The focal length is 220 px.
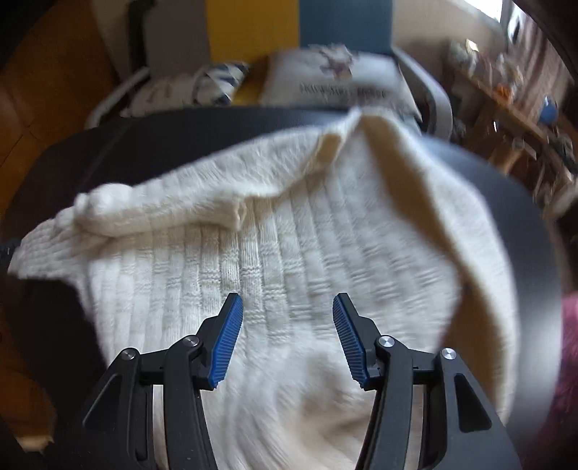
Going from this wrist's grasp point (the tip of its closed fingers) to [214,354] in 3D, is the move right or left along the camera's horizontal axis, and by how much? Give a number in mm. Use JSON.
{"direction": "left", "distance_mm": 27}

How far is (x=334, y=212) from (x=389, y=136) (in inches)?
4.17

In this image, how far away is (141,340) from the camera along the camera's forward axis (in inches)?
5.37

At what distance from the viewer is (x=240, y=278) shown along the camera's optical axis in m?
0.165

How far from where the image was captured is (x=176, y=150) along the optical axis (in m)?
0.262

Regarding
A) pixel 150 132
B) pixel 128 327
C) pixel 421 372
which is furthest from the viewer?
pixel 150 132

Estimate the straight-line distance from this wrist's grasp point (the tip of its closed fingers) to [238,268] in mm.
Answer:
56

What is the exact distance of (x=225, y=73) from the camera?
0.609 meters

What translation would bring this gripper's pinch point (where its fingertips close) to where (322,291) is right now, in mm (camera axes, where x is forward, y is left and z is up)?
(26, -26, 3)

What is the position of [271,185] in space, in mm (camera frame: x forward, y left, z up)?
(197, 11, 52)

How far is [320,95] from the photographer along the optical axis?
0.578 meters

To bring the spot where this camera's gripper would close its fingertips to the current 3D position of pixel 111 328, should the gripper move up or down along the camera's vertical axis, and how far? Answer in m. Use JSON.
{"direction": "down", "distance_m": 0.036}

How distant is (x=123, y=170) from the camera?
0.263 meters

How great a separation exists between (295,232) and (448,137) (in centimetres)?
55.2

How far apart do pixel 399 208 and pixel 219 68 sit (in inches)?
32.50

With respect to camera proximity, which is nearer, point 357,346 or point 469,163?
point 357,346

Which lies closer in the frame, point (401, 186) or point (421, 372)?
point (421, 372)

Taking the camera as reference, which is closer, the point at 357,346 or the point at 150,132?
the point at 357,346

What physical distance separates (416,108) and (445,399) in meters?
0.798

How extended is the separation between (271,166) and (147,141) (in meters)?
0.246

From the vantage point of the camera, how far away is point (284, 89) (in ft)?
1.915

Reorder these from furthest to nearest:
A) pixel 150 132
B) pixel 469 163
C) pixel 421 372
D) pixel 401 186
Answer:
pixel 150 132 > pixel 469 163 > pixel 401 186 > pixel 421 372

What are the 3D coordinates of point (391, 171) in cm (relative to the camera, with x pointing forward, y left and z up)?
(19.0, -10.3, 7.0)

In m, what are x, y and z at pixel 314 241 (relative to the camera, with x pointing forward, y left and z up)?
(0.177, -0.024, 0.002)

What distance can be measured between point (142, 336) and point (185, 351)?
107mm

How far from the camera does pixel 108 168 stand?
0.901 ft

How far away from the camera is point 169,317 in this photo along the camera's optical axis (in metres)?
0.147
